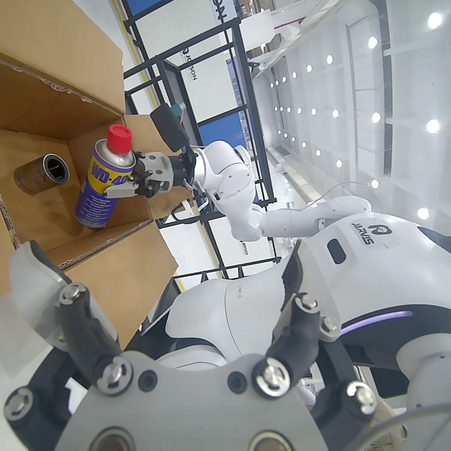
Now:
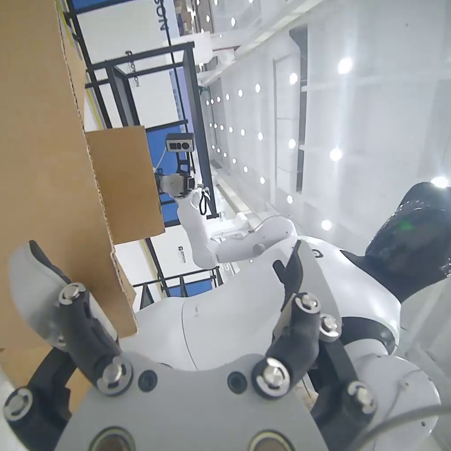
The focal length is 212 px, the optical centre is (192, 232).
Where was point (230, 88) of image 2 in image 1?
[297, 65]
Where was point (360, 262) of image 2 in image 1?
[446, 243]
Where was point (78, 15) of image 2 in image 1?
[137, 21]
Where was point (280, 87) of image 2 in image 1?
[356, 55]
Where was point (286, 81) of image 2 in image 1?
[363, 47]
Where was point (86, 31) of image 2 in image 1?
[145, 35]
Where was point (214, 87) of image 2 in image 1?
[278, 67]
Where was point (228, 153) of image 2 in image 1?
[297, 137]
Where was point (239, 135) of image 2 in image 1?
[309, 115]
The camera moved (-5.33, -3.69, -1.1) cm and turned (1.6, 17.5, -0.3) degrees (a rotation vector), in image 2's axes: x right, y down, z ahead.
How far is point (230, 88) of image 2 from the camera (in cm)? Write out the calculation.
Match in image 1: (297, 65)
Lens distortion: too large to triangulate
Estimated depth ≈ 559.4 cm
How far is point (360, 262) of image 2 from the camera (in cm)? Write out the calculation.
Match in image 1: (446, 243)
Lens distortion: too large to triangulate
Estimated depth ≈ 44.9 cm
